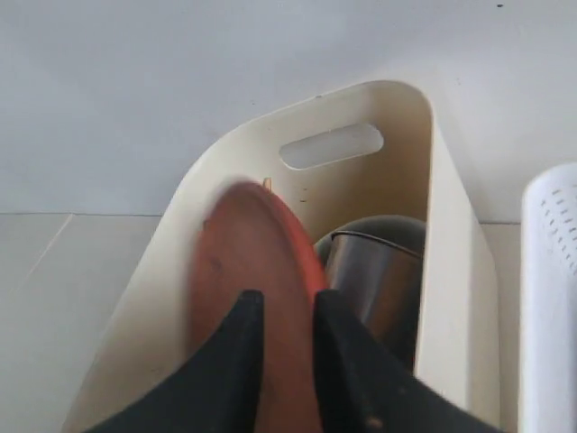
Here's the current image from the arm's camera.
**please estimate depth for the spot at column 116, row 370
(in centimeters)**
23.8

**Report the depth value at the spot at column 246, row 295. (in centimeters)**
11.0

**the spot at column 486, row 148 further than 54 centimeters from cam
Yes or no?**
No.

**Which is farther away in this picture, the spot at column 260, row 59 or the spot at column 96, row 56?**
spot at column 96, row 56

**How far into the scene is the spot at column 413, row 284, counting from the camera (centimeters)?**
23.8

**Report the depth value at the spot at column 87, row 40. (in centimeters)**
31.5

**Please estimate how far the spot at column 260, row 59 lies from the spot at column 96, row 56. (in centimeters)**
14.2

